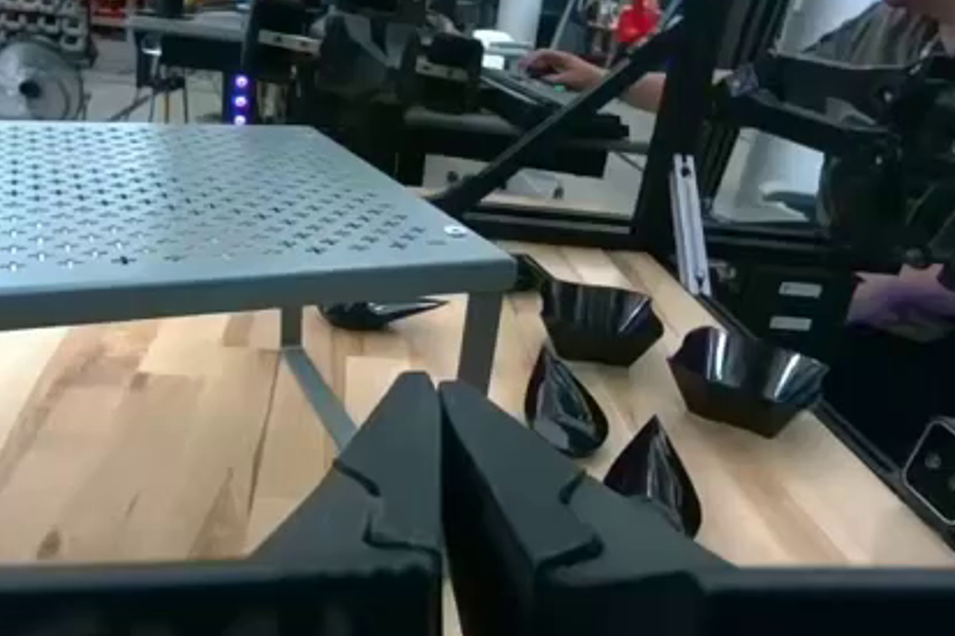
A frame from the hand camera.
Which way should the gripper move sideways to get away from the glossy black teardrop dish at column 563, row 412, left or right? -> left
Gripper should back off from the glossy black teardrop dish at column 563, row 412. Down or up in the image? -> up
